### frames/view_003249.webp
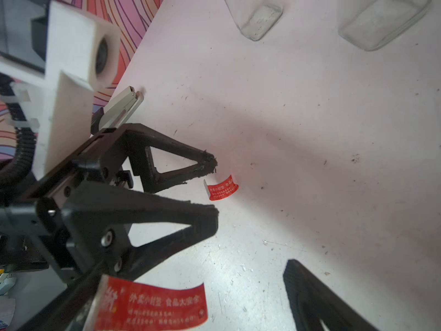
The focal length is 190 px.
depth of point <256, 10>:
31 cm
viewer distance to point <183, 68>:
37 cm
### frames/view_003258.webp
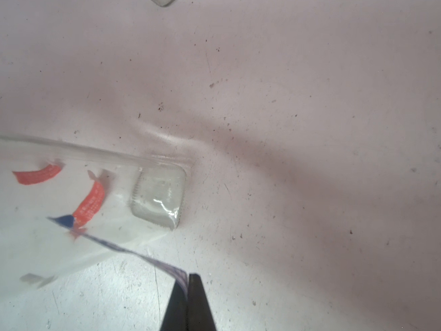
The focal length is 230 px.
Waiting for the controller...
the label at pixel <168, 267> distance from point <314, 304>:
11 cm
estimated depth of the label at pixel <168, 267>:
19 cm
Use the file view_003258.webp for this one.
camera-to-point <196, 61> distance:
22 cm
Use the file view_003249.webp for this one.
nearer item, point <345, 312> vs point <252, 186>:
point <345, 312>
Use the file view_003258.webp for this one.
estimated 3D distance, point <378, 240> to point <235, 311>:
11 cm
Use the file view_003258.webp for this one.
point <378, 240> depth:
18 cm
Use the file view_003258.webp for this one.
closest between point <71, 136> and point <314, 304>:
point <314, 304>
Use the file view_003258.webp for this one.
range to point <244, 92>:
21 cm
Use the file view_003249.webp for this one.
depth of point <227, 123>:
28 cm
